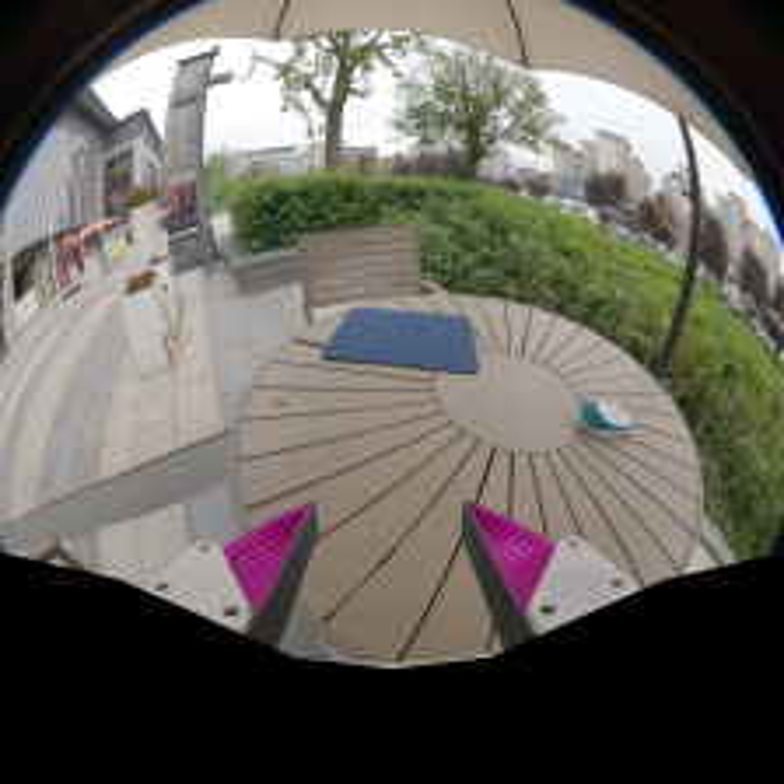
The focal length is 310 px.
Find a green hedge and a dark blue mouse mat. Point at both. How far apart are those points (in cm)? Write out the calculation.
Green hedge: at (596, 264), depth ≈ 166.4 cm
Dark blue mouse mat: at (404, 341), depth ≈ 54.2 cm
Gap in the image plane ≈ 163.5 cm
Depth gap = 166.4 - 54.2 = 112.2 cm
Distance = √(gap in the image plane² + depth gap²) = √(163.5² + 112.2²) = 198.3 cm
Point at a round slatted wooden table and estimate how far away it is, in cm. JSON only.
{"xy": [421, 456], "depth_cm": 34.4}
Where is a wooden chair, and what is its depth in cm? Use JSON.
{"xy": [362, 267], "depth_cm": 106.9}
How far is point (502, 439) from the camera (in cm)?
36.5
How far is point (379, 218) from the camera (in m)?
3.18
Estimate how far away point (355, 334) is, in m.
0.56
